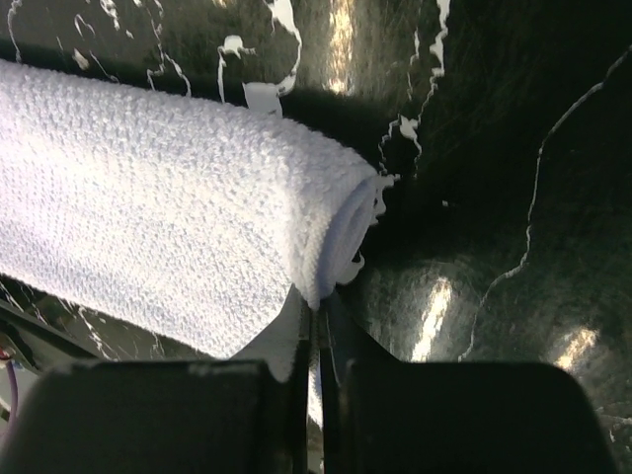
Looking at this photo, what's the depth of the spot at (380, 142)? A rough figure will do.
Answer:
11 centimetres
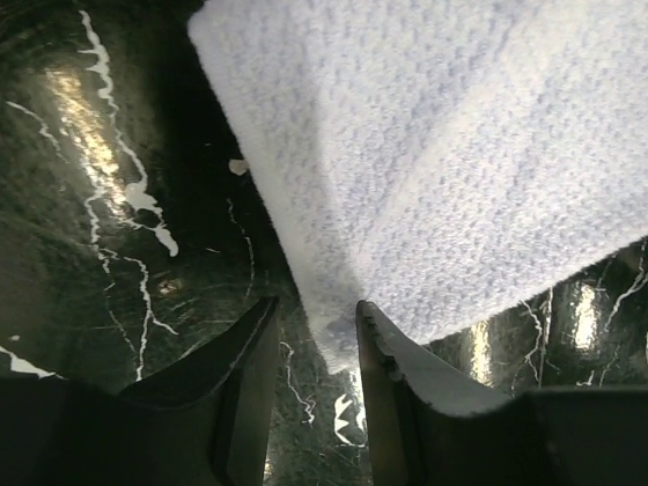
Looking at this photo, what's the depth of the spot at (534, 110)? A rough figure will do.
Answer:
14 centimetres
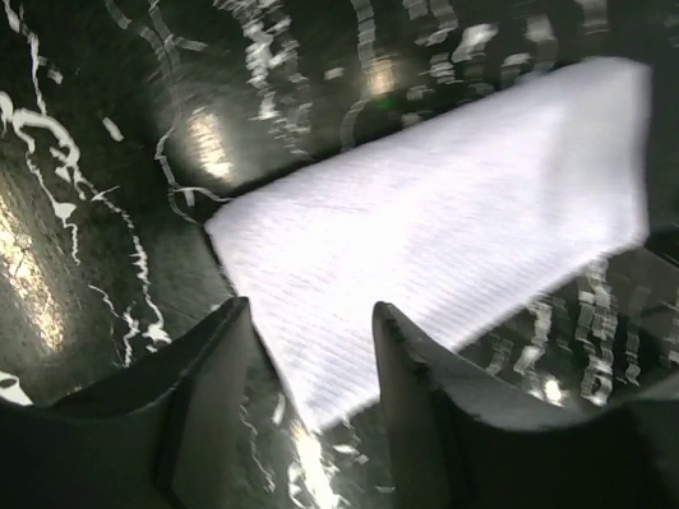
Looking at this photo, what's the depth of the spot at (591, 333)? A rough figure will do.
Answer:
37 centimetres
